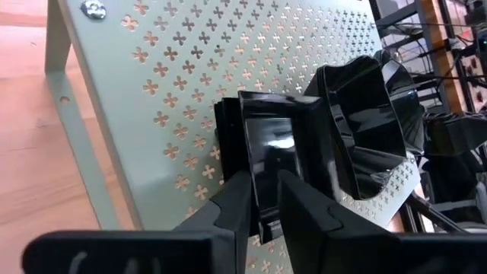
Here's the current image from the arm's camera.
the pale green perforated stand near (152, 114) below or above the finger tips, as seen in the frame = above
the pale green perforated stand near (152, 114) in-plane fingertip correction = 5 cm left; 3 cm up
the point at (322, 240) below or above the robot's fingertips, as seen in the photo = below
